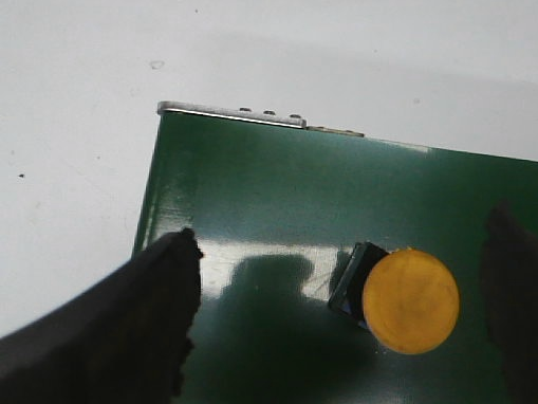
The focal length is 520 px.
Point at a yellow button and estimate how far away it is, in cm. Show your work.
Position in the image: (409, 298)
Endpoints: (411, 249), (411, 353)
Apparent size = 353 − 249 = 104 px
True size ≈ 3.7 cm
Distance = focal length × true size / apparent size = 520 × 3.7 / 104 = 18.5 cm
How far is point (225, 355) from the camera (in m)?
0.253
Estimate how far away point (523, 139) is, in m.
0.363
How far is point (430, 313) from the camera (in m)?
0.188
